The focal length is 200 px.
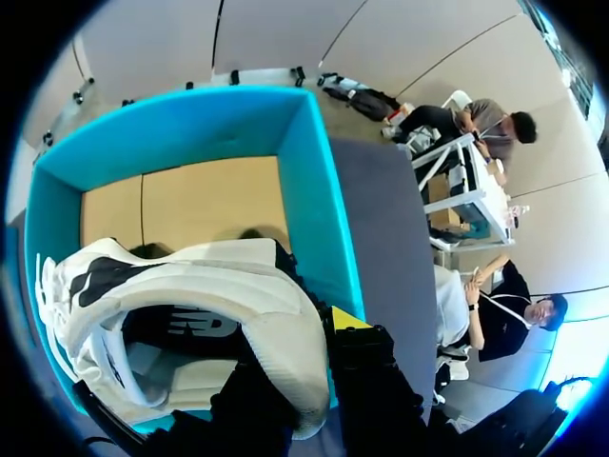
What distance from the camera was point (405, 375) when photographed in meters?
0.34

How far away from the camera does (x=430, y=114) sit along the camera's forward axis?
44.14 inches

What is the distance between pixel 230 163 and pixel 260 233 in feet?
0.36

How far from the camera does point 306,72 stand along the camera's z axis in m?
1.25

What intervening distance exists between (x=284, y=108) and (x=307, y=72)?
1.61 m

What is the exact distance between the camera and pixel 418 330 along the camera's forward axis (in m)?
0.36

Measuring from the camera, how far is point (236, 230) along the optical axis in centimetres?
24.9

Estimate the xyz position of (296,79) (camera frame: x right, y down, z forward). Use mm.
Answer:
(-169, -1219, 1231)

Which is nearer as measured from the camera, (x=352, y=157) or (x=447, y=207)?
(x=352, y=157)

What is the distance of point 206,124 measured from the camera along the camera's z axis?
0.17 meters

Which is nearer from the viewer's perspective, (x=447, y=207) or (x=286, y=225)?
(x=286, y=225)

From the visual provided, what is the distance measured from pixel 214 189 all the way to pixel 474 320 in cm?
116.5

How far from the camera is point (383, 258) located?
345mm

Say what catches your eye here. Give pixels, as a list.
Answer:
- insole (186,328)

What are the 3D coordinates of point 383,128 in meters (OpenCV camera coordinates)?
(0.590, -0.961, 1.568)

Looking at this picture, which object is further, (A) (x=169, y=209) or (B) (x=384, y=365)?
(A) (x=169, y=209)

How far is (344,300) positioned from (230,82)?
60.24 inches

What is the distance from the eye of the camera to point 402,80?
50.17 inches
